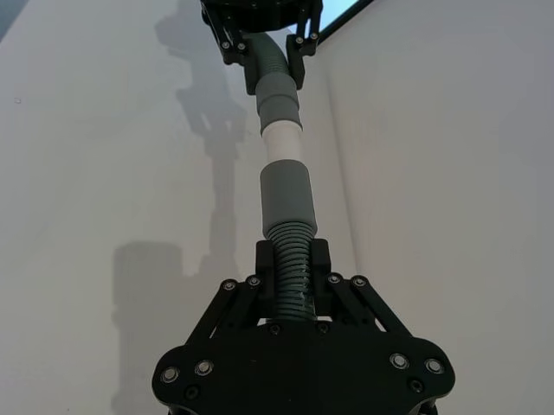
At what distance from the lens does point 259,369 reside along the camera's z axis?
0.353 ft

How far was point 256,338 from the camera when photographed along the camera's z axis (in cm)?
11.8

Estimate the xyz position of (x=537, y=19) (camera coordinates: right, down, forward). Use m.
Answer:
(0.350, -0.255, 0.457)

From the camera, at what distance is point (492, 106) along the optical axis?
0.446 meters

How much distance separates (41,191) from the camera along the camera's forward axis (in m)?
0.248

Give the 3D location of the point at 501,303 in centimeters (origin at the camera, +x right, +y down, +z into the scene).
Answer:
(24.7, 10.7, 37.3)

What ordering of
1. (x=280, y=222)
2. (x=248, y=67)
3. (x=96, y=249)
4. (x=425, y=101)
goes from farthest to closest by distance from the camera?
(x=425, y=101)
(x=96, y=249)
(x=248, y=67)
(x=280, y=222)

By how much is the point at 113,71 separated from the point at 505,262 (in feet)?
1.528

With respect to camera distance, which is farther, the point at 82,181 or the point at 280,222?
the point at 82,181

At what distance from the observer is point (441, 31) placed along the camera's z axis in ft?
1.805

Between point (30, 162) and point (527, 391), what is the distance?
0.491 meters

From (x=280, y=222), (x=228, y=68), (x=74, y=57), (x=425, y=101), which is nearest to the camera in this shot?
(x=280, y=222)

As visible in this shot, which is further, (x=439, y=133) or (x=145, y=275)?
(x=439, y=133)

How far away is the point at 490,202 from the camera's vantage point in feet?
1.352

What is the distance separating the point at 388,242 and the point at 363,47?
1.328 ft

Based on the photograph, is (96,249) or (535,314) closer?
(96,249)

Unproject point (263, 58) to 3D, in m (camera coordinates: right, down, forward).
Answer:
(-0.010, -0.096, 0.218)

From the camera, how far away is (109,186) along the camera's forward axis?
0.932 ft

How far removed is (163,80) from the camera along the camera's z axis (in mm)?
369

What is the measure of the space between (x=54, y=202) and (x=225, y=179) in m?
0.164

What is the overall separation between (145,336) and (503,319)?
0.364 m

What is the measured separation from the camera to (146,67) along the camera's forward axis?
0.360m

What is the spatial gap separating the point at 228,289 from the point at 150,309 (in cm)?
14.8
